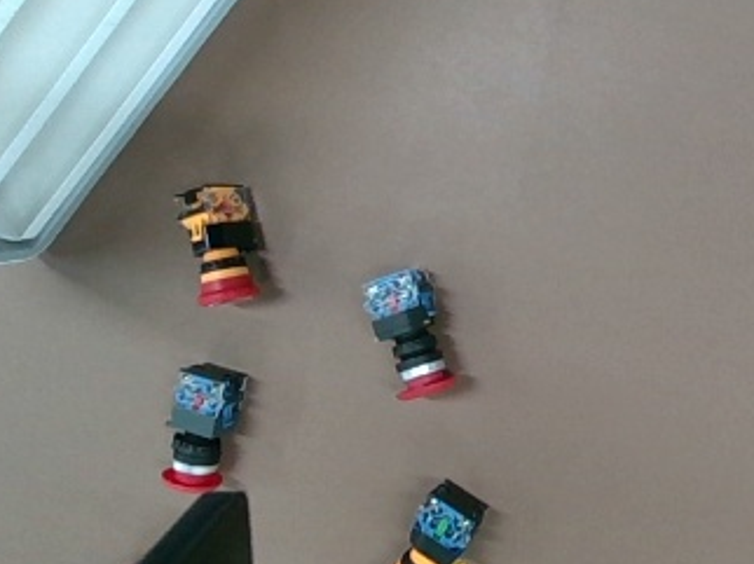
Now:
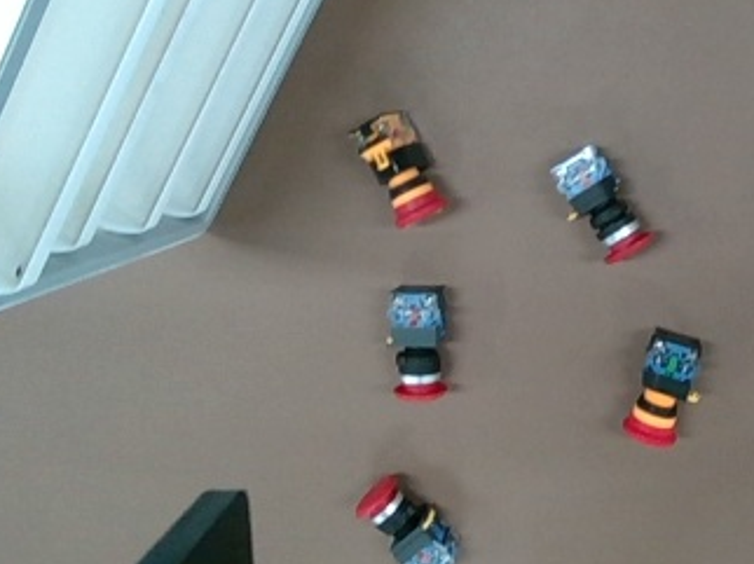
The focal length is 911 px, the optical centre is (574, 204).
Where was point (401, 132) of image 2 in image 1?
[230, 207]
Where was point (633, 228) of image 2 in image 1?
[436, 367]
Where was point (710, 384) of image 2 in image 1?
[488, 558]
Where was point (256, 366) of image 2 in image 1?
[52, 405]
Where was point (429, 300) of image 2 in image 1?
[218, 388]
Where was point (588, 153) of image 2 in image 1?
[406, 276]
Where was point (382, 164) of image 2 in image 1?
[197, 237]
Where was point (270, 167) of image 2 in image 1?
[111, 208]
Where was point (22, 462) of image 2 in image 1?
out of view
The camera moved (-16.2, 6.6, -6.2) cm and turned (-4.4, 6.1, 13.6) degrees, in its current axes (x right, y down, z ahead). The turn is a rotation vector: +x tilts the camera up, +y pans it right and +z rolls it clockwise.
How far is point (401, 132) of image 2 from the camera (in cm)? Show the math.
Match in image 1: (230, 207)
Lens distortion: small
With the camera's turn undone = (230, 207) rotated by (4.4, -6.1, -13.6) degrees = (118, 233)
Shift in x = 118 - 401 = -283 px
Pixels from centre = 118 - 574 = -456 px
Depth = (focal length * move right - pixels from centre * move ahead) / shift = (911 * (-16.2) - (-456) * (-6.2)) / (-283) = (-14758.2 - 2827.2) / (-283) = -17585.4 / (-283) = 62.1 cm
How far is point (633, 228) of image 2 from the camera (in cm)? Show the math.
Match in image 1: (436, 367)
Lens distortion: small
With the camera's turn undone = (436, 367) rotated by (4.4, -6.1, -13.6) degrees = (373, 338)
Shift in x = 373 - 633 = -260 px
Pixels from centre = 373 - 574 = -201 px
Depth = (focal length * move right - pixels from centre * move ahead) / shift = (911 * (-16.2) - (-201) * (-6.2)) / (-260) = (-14758.2 - 1246.2) / (-260) = -16004.4 / (-260) = 61.6 cm
